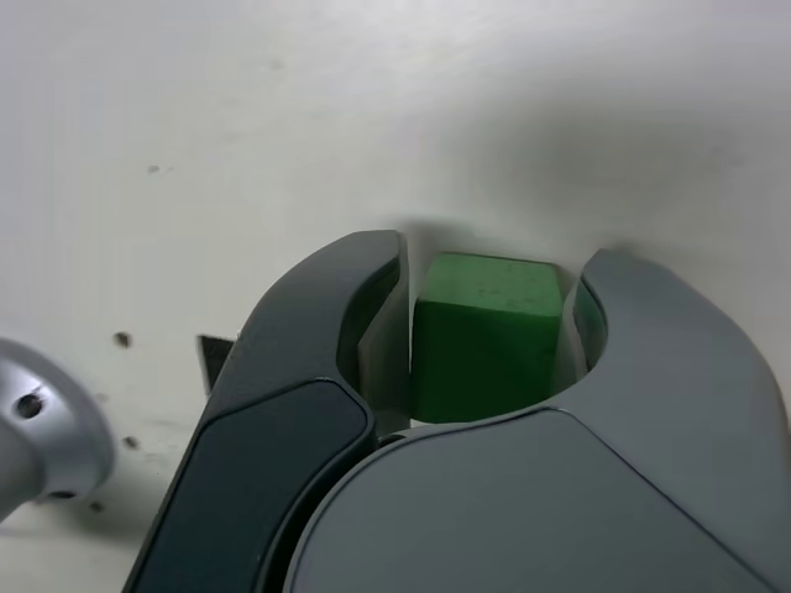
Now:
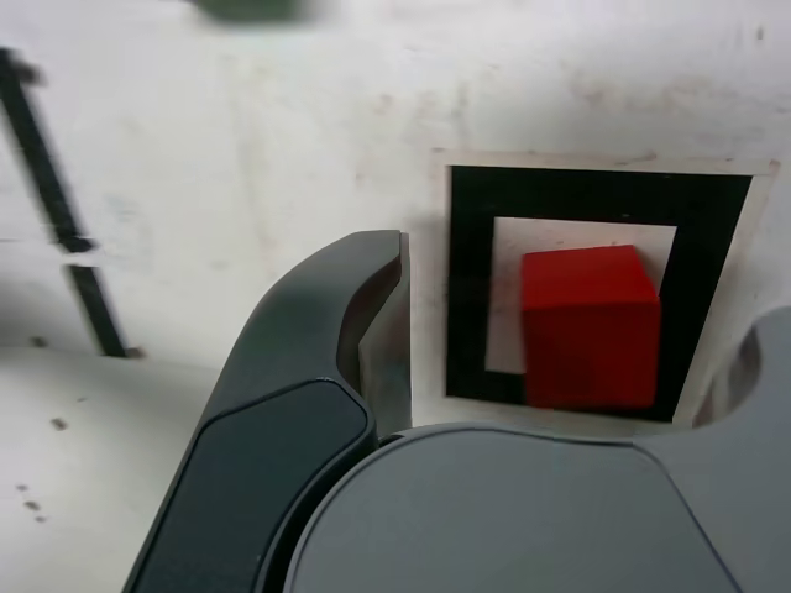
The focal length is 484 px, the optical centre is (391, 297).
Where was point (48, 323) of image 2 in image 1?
hidden
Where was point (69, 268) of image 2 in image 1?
hidden
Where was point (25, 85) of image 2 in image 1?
hidden
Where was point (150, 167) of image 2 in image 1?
hidden
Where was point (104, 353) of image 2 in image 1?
hidden
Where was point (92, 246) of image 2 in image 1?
hidden
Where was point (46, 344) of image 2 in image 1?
hidden
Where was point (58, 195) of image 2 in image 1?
hidden
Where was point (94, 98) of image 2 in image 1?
hidden
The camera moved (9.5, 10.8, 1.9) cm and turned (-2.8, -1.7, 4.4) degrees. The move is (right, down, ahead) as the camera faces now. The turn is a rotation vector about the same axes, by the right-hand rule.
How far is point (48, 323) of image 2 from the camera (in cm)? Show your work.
Same point in image 1: hidden, so can't triangulate
Depth by eye: about 25.9 cm
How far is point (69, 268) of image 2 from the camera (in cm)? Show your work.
Same point in image 1: hidden, so can't triangulate
Depth by eye: about 23.6 cm
